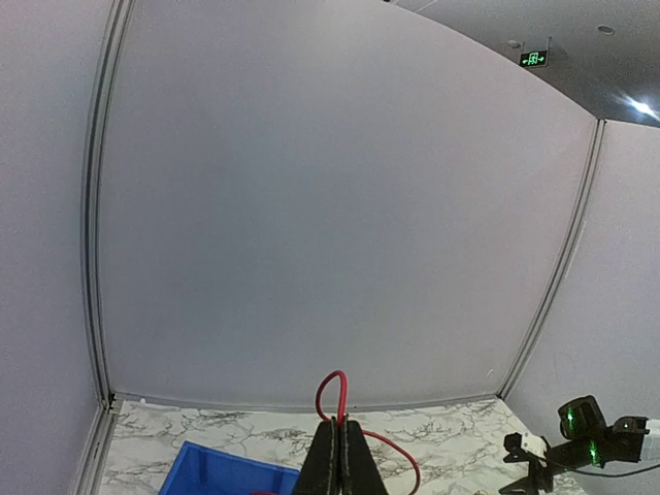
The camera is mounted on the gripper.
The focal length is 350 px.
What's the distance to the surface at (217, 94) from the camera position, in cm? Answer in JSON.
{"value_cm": 54.7}
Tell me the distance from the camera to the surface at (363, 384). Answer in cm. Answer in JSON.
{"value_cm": 85.4}
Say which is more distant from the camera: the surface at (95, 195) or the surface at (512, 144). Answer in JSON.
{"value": "surface at (512, 144)"}
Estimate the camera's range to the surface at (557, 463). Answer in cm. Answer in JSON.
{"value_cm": 45.2}
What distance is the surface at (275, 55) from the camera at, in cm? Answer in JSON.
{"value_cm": 54.7}
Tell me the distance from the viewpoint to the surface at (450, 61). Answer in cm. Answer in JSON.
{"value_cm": 62.6}
